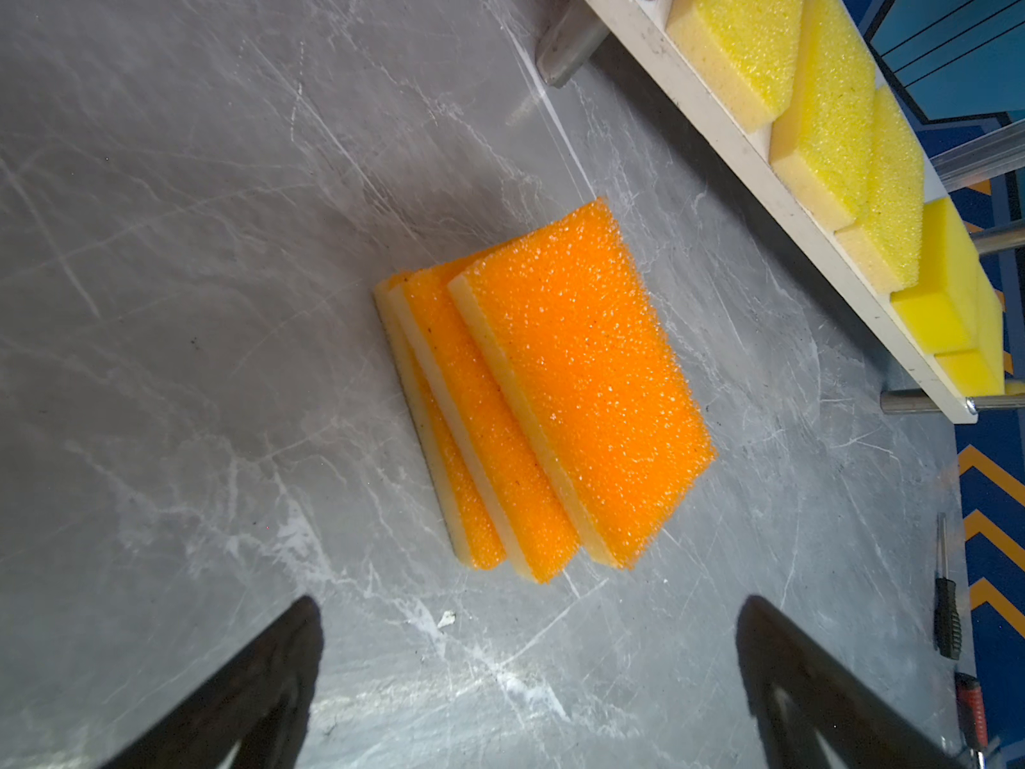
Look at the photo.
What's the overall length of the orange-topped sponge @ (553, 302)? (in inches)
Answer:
4.5
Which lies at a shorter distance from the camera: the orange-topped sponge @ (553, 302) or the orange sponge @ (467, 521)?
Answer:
orange-topped sponge
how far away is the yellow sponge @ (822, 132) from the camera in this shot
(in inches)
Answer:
9.0
